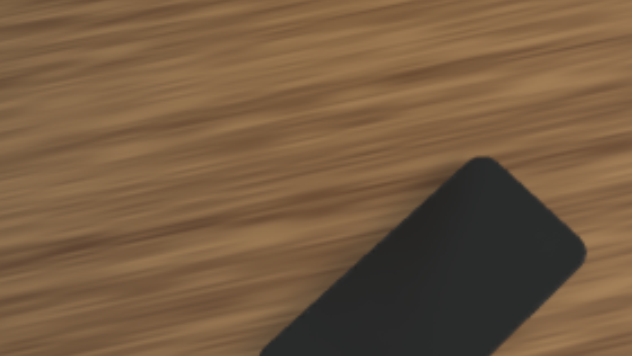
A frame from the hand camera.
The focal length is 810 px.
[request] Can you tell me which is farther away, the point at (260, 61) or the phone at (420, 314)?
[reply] the point at (260, 61)
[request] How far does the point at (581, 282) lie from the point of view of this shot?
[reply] 386 millimeters
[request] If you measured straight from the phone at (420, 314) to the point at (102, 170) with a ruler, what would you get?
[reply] 182 millimeters
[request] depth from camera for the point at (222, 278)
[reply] 402 millimeters
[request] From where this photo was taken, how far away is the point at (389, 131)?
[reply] 424 millimeters
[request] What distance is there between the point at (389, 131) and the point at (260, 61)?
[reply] 81 millimeters
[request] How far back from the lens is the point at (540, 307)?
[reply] 383 millimeters
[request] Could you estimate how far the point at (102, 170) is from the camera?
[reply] 430 millimeters
